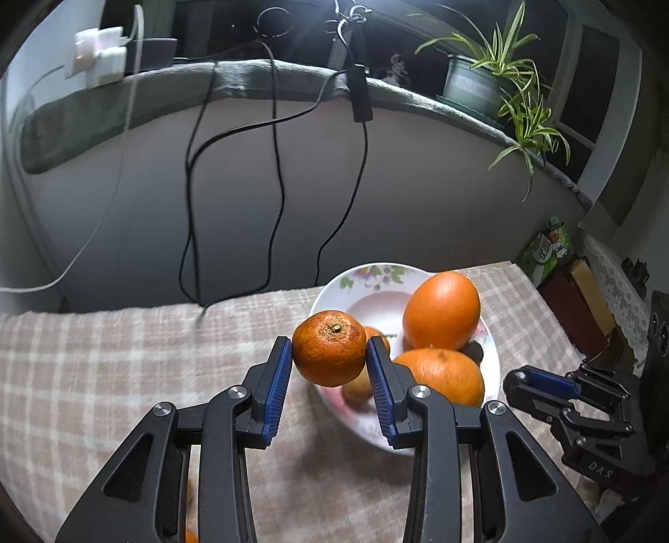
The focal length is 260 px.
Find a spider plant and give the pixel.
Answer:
[499, 65]

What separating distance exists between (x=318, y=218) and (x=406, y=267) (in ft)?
0.534

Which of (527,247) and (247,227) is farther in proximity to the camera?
(527,247)

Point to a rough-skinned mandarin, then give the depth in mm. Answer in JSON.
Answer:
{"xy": [328, 348], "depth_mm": 110}

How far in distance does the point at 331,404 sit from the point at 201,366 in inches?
4.15

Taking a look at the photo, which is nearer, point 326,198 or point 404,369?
point 404,369

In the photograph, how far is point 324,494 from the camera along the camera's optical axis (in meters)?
0.128

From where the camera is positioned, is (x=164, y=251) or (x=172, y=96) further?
(x=164, y=251)

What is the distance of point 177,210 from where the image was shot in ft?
0.900

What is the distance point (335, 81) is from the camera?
0.712ft

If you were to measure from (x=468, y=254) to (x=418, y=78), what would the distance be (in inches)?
31.09

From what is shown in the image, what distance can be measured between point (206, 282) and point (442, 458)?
39.2 cm

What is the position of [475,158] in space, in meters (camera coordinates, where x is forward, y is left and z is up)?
(0.350, -0.246, 0.202)

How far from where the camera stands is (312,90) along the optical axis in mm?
219

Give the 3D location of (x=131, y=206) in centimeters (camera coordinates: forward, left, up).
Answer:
(24.3, 24.9, 8.9)

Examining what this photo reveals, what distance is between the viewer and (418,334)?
0.629 ft

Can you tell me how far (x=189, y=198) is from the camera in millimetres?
145

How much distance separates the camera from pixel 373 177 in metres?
0.335

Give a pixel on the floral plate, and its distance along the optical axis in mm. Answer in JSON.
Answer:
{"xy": [368, 275], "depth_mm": 238}

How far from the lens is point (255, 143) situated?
253mm
